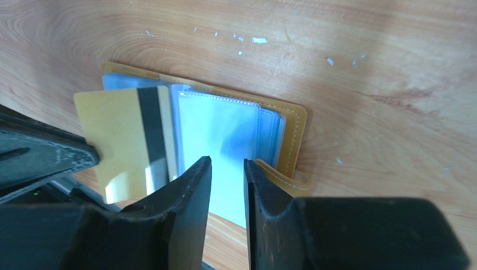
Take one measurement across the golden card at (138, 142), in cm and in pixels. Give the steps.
Actual span: about 4.9 cm
Opposite edges: (95, 148), (172, 138)
Span in the image = sqrt((172 - 95)^2 + (148 - 138)^2) = 78 px
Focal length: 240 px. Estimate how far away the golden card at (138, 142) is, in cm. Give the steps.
Distance from the camera = focal length * actual span / span in the image = 240 * 4.9 / 78 = 15.1 cm
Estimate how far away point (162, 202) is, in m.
0.081
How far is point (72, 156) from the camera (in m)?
0.146
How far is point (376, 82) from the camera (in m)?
0.111
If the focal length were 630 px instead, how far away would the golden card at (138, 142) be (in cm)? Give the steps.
Distance from the camera = focal length * actual span / span in the image = 630 * 4.9 / 78 = 39.6 cm
